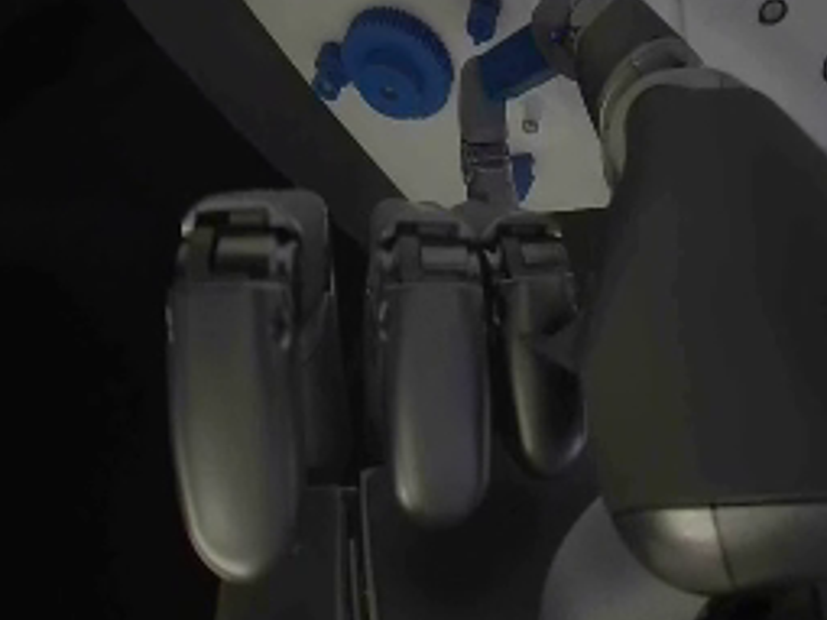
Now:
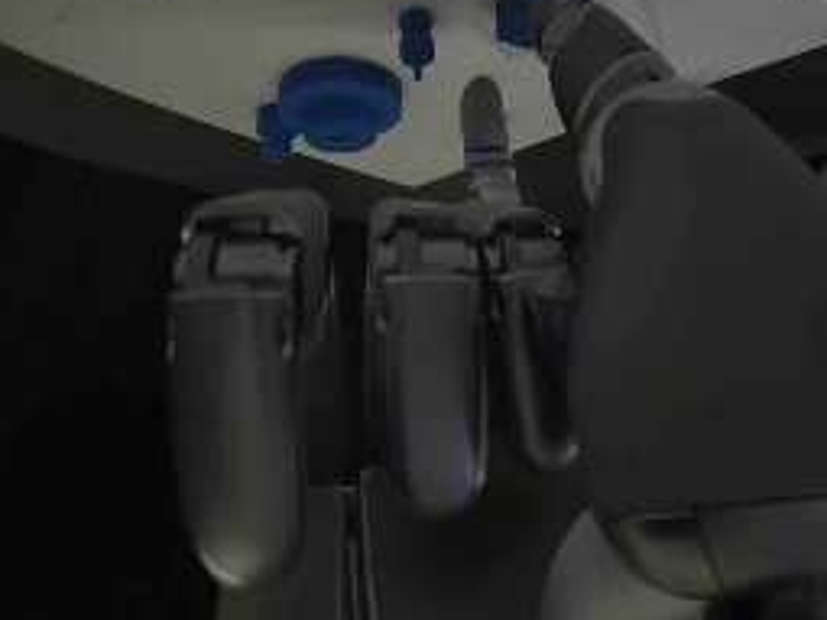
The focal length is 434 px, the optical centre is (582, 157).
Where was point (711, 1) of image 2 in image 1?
[743, 74]
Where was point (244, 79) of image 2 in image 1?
[323, 5]
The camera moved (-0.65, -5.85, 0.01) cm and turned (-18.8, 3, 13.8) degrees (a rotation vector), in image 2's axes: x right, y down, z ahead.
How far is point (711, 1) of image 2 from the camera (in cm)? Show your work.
Same point in image 1: (743, 74)
Lens distortion: too large to triangulate
Depth: about 18.6 cm
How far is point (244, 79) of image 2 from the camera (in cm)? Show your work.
Same point in image 1: (323, 5)
Lens distortion: too large to triangulate
Depth: about 16.2 cm
